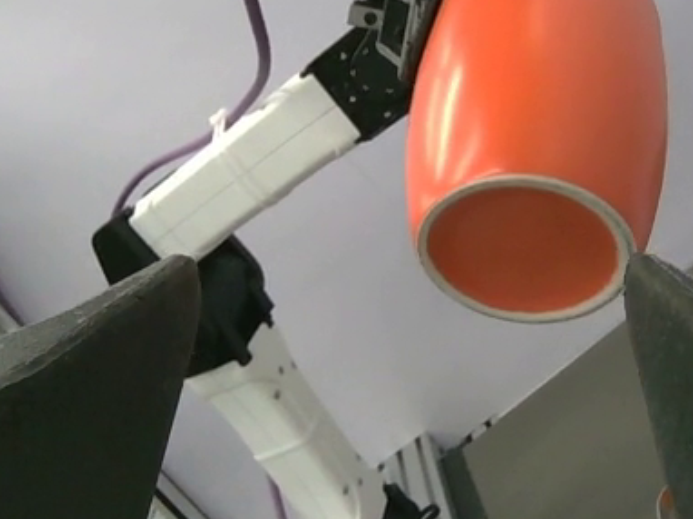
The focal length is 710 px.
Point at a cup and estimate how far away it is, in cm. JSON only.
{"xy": [548, 102], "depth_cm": 17.7}
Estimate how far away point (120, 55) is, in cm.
80.5
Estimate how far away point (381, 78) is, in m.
0.392
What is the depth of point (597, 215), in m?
0.171
